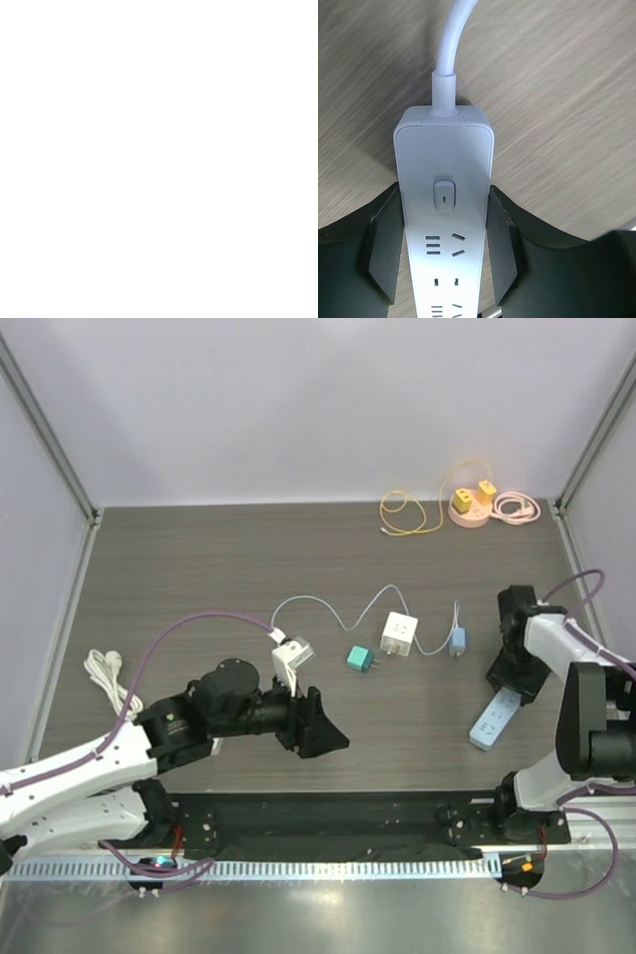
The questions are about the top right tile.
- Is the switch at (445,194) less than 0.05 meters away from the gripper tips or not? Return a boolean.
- true
